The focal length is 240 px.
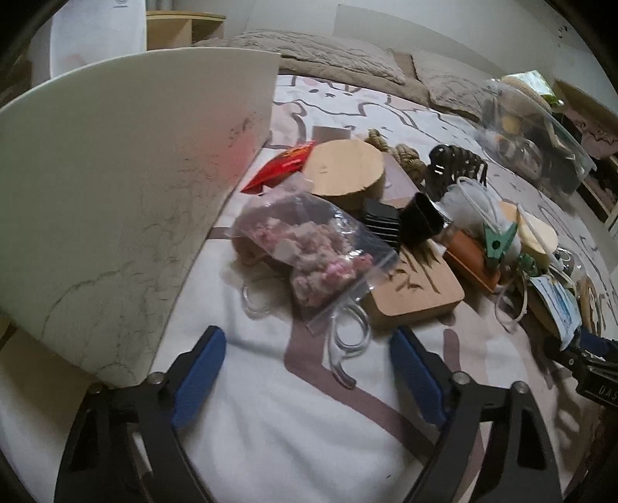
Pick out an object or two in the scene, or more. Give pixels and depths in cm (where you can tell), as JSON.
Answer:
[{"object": "wooden block", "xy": [416, 290], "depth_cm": 11.8}, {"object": "clear plastic hook", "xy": [346, 341]}, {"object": "white shoe box", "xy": [127, 216], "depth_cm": 6.1}]

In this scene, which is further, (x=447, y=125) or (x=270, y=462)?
(x=447, y=125)

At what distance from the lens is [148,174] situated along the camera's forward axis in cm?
6.7

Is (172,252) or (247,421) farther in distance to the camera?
(172,252)

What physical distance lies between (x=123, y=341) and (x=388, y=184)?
0.609 ft

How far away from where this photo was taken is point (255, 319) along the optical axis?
0.376 ft

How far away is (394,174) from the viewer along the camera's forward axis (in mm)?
172

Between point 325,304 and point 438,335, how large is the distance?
68mm

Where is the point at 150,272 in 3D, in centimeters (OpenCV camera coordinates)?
(-6.5, 0.3, 8.4)

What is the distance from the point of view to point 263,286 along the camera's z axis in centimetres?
12.8

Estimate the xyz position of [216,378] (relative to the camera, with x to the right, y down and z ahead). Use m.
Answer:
(-0.040, 0.049, 0.091)

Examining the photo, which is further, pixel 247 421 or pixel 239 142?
pixel 239 142

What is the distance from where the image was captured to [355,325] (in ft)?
0.39

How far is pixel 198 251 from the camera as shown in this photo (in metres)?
0.14

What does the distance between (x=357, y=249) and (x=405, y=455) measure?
4.10 inches

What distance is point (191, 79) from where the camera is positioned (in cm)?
6.7

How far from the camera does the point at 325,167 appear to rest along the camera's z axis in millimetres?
156

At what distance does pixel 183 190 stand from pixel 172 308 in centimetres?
6.2
